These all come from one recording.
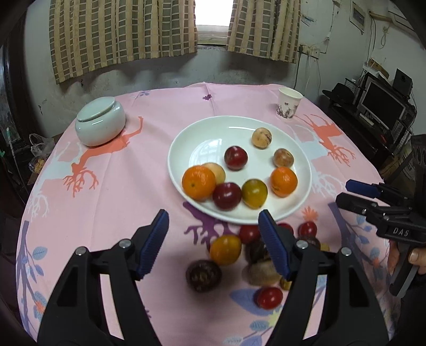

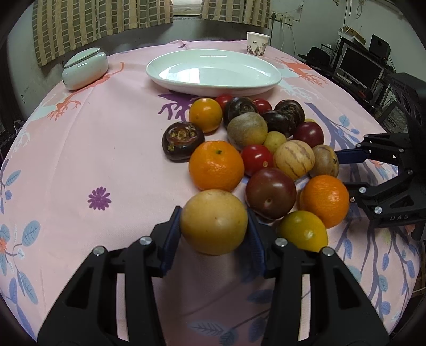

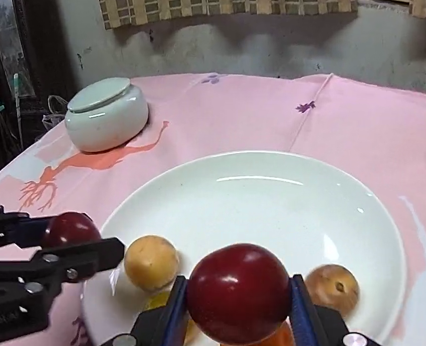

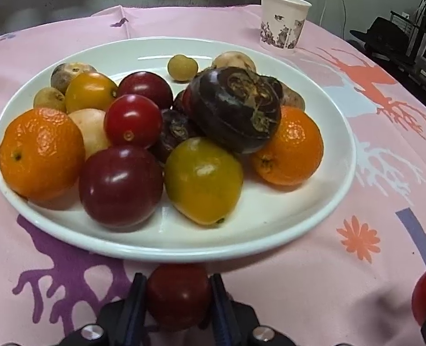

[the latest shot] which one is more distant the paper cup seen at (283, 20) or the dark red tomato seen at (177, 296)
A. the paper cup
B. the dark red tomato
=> A
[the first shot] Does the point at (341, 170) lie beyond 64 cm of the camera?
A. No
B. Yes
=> A
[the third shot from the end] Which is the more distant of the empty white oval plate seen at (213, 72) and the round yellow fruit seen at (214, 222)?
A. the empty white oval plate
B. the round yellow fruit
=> A
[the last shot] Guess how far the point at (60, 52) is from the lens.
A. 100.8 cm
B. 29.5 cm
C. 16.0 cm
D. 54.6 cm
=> B
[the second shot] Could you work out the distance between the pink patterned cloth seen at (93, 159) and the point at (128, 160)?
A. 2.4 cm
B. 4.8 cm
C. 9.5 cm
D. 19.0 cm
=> B
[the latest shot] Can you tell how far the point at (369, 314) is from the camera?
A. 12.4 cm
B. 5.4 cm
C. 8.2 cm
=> A
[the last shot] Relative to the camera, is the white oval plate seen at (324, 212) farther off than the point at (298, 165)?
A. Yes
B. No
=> B
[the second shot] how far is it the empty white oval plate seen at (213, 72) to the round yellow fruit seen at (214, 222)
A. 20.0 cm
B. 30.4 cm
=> B
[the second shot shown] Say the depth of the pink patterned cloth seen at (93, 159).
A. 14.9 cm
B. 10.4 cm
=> A
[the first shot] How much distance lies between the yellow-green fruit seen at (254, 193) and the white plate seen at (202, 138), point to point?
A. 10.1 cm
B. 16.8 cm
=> B
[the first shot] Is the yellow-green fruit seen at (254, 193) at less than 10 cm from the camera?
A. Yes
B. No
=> B
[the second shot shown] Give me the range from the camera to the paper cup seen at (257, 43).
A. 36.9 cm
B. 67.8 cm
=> A
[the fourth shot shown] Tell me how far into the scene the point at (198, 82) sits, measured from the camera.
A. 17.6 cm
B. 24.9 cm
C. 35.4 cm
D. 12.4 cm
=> D
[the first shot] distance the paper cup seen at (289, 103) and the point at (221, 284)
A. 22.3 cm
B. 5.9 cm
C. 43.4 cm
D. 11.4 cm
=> C
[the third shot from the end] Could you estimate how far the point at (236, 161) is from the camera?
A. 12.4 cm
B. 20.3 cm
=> A
